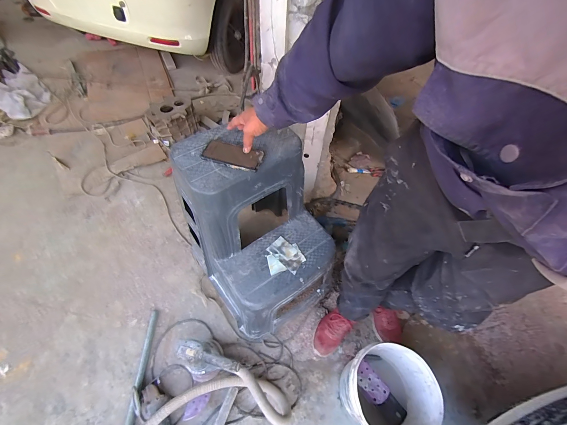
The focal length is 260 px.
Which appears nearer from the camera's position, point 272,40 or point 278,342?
point 272,40

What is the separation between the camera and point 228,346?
3.378 feet

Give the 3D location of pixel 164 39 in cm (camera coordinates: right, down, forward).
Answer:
(-75.8, -109.8, 165.8)

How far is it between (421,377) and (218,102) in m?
1.93

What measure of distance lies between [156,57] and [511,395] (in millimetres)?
3043

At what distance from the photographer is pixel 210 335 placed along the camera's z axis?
1036 mm

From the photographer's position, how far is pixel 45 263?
4.017 ft

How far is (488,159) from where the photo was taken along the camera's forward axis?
21.9cm

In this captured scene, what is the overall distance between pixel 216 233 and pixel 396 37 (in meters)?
0.67

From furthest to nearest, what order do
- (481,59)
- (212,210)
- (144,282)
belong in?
(144,282) > (212,210) > (481,59)

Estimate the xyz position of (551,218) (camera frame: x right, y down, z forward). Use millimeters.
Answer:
(182, 4, 177)

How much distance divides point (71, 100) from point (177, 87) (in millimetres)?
715

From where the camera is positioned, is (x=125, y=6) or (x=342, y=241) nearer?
(x=342, y=241)

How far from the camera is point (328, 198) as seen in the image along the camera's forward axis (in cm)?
141.7

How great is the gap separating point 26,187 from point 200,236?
4.080ft

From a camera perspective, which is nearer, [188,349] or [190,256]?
[188,349]

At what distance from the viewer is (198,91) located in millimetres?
2060

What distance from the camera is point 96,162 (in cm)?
154.6

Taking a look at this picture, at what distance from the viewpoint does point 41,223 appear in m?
1.31

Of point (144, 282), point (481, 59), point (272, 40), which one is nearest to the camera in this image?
point (481, 59)

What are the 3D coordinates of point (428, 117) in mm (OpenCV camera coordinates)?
(116, -76, 208)

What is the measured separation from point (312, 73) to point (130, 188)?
138.5 cm

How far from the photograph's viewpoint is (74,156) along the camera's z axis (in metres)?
1.54
